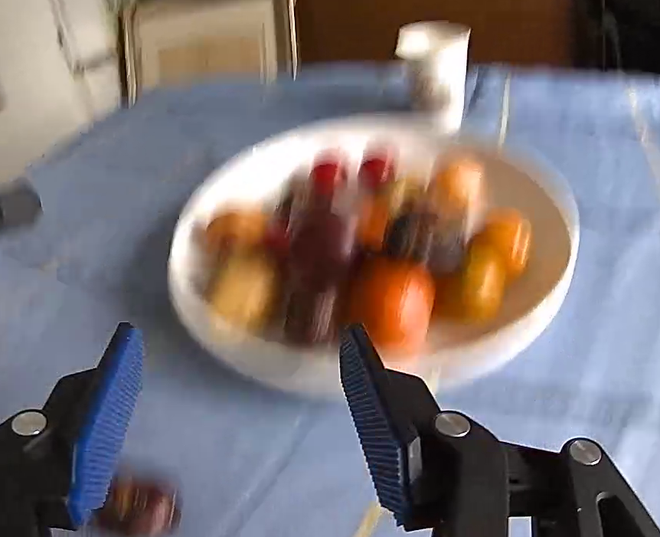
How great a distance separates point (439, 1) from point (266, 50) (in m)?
0.517

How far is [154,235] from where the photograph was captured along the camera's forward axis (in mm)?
369

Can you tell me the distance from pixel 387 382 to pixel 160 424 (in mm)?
177

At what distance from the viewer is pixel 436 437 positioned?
0.080m

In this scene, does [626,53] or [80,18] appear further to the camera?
[80,18]

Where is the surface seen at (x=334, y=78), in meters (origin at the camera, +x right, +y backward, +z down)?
(0.012, -0.589, -0.249)

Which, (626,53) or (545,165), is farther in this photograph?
(626,53)

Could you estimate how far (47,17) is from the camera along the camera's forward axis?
1.147 m

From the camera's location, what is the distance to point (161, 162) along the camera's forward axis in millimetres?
478

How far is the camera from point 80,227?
394 millimetres

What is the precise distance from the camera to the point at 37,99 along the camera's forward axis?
1.210 m

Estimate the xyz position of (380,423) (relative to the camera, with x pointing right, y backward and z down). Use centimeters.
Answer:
(1.1, -8.9, 3.0)

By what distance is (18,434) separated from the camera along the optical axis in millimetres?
66

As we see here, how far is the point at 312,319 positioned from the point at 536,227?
0.163 m

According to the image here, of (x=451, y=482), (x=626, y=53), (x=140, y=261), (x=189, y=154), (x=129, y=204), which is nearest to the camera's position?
(x=451, y=482)

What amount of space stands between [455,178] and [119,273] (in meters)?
0.257

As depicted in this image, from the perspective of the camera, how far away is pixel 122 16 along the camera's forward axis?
1371 mm

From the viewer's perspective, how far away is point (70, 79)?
4.260ft

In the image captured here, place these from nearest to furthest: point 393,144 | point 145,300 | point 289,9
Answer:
1. point 145,300
2. point 393,144
3. point 289,9

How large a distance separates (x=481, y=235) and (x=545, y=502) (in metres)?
0.192

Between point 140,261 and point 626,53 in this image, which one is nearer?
point 140,261

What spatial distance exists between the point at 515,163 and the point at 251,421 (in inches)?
9.68

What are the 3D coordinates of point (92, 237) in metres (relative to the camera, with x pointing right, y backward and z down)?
(-0.209, -0.379, -0.025)
